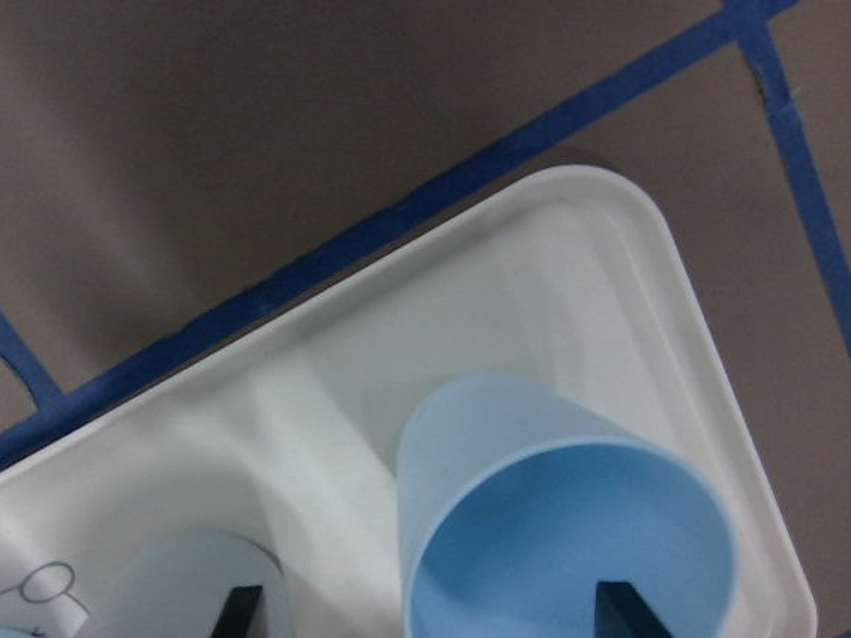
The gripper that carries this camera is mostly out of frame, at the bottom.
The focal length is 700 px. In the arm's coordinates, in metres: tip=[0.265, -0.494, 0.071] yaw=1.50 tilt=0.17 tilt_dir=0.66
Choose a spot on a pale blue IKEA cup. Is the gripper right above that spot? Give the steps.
Pale blue IKEA cup: pixel (532, 502)
Going straight down, the gripper lands at: (428, 611)
Gap right in the picture ≈ 0.047 m
Gap up in the picture ≈ -0.006 m (as if seen from straight overhead; perspective puts the point's pixel above the landing spot)
Picture right, in the arm's axes = (cos(yaw), sin(yaw)) = (cos(1.50), sin(1.50)) = (0.071, 0.997)
Picture up, in the arm's axes = (-sin(yaw), cos(yaw)) = (-0.997, 0.071)
Move = gap right × picture right + gap up × picture up = 0.047 × (0.071, 0.997) + (-0.006) × (-0.997, 0.071) = (0.009, 0.046) m
Target = tip + move = (0.265, -0.494) + (0.009, 0.046) = (0.274, -0.448) m
Distance to move = √(0.009² + 0.046²) = 0.047 m
Lined up (within 0.02 m)? 0.047 ≥ 0.02, so no
